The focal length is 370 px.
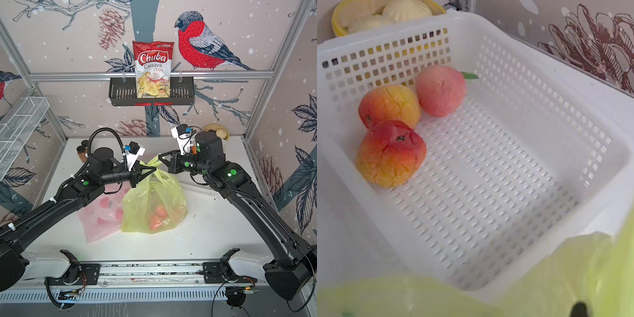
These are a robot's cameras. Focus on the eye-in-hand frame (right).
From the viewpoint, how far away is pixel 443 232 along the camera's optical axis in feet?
1.498

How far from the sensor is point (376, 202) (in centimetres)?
36.2

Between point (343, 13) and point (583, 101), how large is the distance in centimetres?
38.9

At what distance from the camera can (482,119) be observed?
56.7 cm

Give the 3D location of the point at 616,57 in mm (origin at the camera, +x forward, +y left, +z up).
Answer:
(686, -276, 187)

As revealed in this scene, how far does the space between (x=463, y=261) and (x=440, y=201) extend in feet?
0.258

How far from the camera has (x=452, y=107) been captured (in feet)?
1.764

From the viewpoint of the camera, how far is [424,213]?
18.55 inches

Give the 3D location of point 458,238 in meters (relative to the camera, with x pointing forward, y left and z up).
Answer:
(0.452, 0.012, -0.080)

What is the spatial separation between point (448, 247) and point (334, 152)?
0.145 meters

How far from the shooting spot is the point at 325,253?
449mm

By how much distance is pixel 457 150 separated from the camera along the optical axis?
1.746 ft

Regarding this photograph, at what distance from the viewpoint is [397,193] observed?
49.0 centimetres

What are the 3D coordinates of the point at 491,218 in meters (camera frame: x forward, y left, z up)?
(0.467, -0.024, -0.065)

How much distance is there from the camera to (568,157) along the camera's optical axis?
49.4 cm

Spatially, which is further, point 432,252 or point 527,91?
point 527,91

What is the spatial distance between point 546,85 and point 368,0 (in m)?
0.337

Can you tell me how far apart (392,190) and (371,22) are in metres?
0.241

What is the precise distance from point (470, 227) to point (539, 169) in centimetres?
11.9
